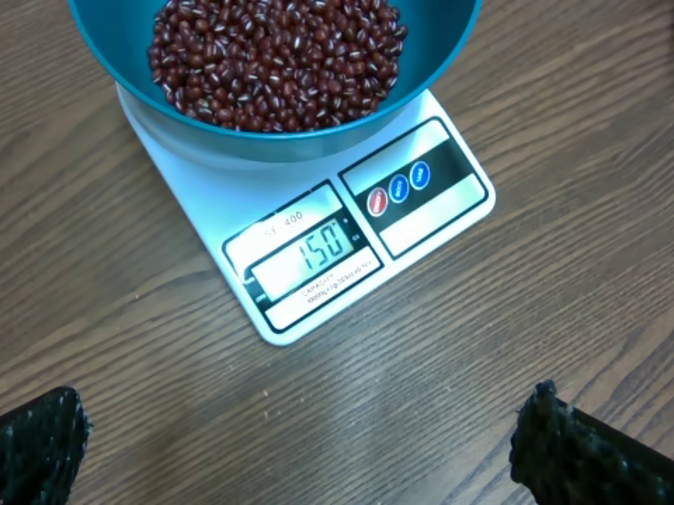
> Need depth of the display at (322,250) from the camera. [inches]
Around 9 inches.
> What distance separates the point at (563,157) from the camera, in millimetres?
Around 285 millimetres.
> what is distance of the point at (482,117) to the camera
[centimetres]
The point at (482,117) sits about 29 centimetres away.
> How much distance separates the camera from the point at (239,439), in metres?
Looks like 0.23 metres.
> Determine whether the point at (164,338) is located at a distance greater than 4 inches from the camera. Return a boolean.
True
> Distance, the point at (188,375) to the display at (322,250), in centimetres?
Best guess: 10 centimetres.
